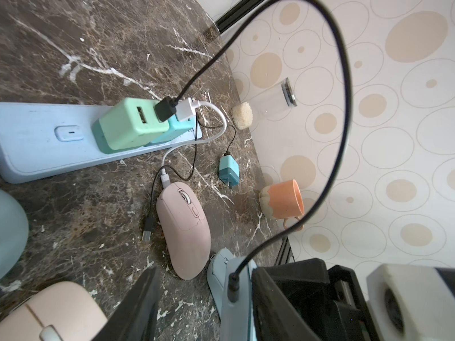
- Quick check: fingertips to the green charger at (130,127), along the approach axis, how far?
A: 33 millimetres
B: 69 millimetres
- B: 69 millimetres
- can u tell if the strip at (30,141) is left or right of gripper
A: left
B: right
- A: left
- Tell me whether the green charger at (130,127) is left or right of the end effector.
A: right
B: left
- B: left
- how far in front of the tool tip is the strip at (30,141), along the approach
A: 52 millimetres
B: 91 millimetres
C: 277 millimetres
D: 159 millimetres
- A: 52 millimetres
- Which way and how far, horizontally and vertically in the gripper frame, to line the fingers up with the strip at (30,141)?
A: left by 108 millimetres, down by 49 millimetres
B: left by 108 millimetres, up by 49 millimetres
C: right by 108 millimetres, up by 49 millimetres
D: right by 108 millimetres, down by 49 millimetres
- B: left by 108 millimetres, up by 49 millimetres
